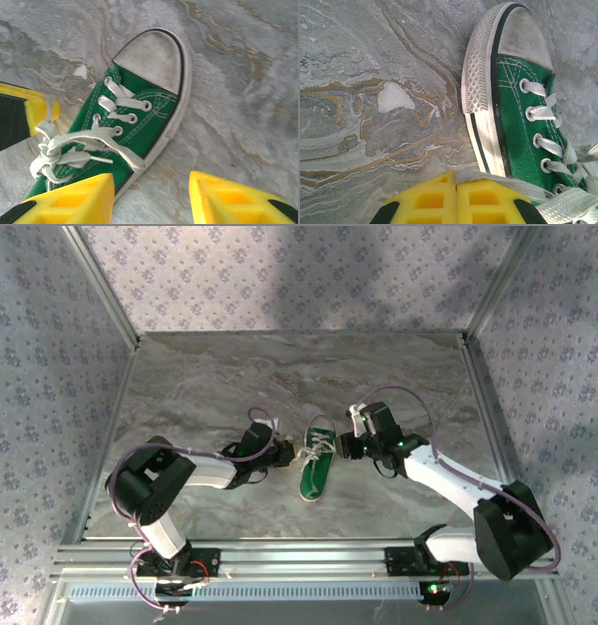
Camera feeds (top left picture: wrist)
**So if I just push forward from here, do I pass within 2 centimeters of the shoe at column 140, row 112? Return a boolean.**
true

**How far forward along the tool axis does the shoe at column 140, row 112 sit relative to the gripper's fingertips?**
7.5 centimeters

